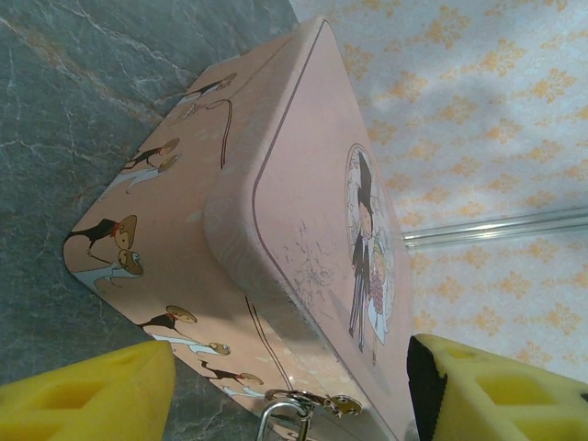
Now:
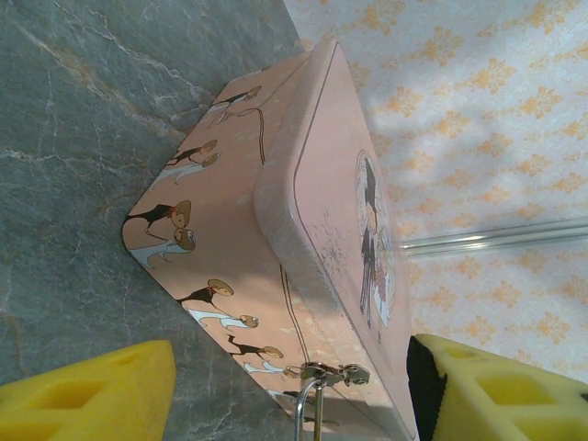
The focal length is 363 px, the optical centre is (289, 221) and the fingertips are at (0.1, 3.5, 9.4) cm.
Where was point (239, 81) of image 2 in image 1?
[215, 67]
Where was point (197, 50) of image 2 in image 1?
[183, 31]
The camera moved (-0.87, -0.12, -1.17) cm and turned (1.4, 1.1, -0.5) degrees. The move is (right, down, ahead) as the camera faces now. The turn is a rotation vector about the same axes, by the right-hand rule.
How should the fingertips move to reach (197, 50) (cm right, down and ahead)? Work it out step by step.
Match in image 1: (183, 31)
Lens distortion: small
With the camera's turn undone = (183, 31) rotated by (-1.4, -1.1, 0.5) degrees = (178, 40)
Shift in x = 178 - 197 = -19 px
Pixels from centre = 178 - 289 = -111 px
Depth = (focal length * move right - pixels from centre * move ahead) / shift = (363 * (-0.87) - (-111) * (-1.17)) / (-19) = (-315.81 - 129.87) / (-19) = -445.68 / (-19) = 23.5 cm
Right of the camera = (x - centre x) * depth / focal length = (197 - 289) * 23.5 / 363 = -6.0 cm
Down from the camera = (y - centre y) * depth / focal length = (50 - 221) * 23.5 / 363 = -11.1 cm
Offset = (right, down, depth) - fingertips = (-6.0, -11.1, 23.5) - (0.1, 3.5, 9.4) = (-6.1, -14.6, 14.1) cm
Would closing now pinch that exact spot? no
